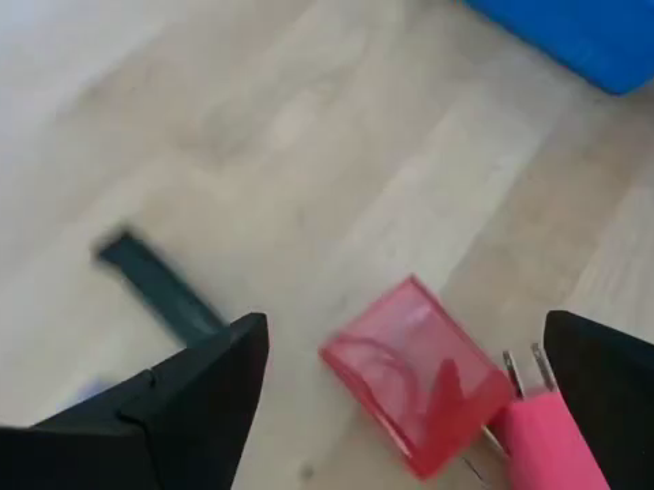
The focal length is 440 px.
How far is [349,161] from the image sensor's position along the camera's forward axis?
20.3 centimetres

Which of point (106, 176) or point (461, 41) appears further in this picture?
point (461, 41)

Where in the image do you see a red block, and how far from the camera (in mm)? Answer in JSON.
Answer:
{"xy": [412, 374], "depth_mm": 146}

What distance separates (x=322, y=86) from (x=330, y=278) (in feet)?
0.317

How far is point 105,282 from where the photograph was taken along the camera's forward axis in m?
0.183

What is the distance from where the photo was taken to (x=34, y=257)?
18.6 centimetres

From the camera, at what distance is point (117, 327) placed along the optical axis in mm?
177

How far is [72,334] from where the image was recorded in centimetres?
17.6

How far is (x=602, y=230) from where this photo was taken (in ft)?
0.636

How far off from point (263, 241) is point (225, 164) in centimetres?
4.1

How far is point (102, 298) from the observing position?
0.593 ft

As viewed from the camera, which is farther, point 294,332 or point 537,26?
point 537,26

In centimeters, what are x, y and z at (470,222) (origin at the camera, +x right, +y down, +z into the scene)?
(6.5, -1.0, 19.4)

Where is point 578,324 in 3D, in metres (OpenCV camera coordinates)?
(0.054, 0.017, 0.090)

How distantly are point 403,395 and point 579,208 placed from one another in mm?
126

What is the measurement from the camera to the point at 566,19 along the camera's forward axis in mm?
203

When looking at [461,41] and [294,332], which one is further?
[461,41]

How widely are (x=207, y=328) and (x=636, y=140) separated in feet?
0.725
